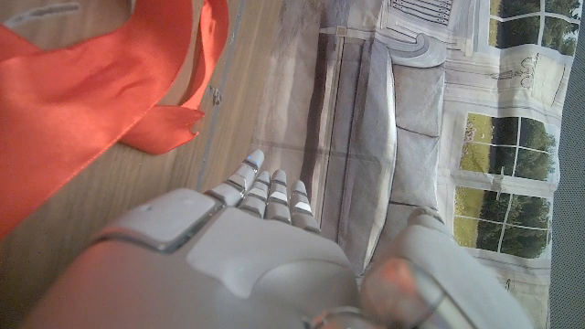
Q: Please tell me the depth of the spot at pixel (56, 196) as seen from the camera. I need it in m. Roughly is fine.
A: 0.11m
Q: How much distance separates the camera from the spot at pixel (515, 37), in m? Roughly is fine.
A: 0.57m
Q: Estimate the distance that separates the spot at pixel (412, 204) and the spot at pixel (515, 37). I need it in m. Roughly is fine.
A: 0.53m
